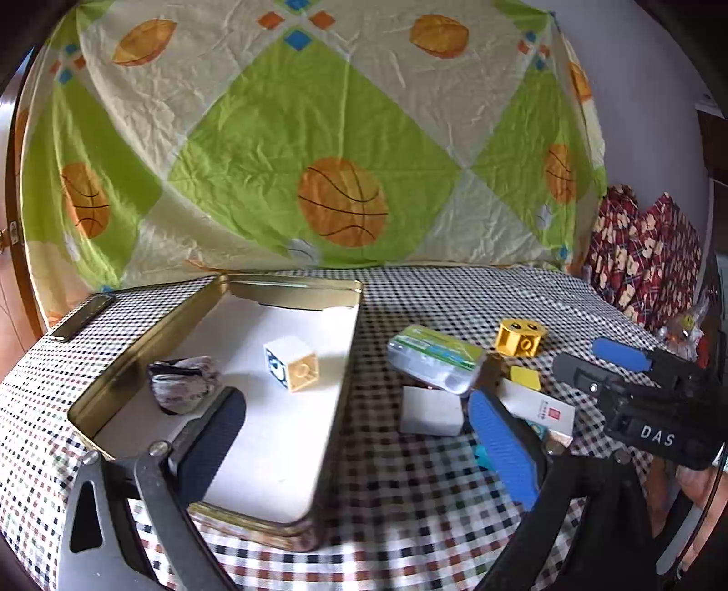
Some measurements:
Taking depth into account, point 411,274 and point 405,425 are 36.6 cm apart.
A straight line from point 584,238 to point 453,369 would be 78.7 cm long.
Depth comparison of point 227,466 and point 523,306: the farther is point 523,306.
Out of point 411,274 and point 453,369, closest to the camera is point 453,369.
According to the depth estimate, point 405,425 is 19.1 cm from the camera.
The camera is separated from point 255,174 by 38.4 cm.
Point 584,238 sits 60.9 cm from the camera.
